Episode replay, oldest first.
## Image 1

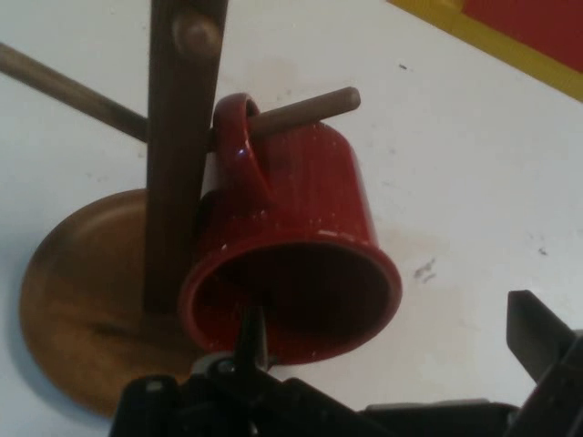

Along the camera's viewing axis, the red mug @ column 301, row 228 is 22 centimeters out.
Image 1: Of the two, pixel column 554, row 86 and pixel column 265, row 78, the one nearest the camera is pixel column 265, row 78.
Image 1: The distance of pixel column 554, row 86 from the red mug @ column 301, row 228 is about 75 centimeters.
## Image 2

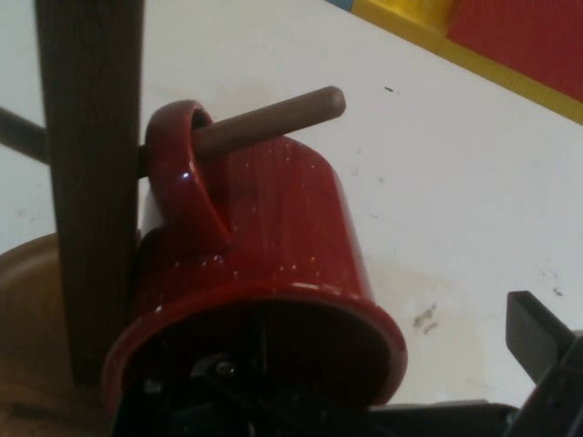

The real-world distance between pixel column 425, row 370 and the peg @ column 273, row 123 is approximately 20 centimeters.
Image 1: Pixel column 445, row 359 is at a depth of 35 centimeters.
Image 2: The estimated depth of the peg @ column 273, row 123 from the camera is 16 centimeters.
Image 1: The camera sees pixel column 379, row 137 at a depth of 47 centimeters.
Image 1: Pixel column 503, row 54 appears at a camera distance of 84 centimeters.
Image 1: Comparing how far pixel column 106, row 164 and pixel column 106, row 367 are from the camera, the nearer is pixel column 106, row 367.
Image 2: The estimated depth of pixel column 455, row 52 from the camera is 80 centimeters.
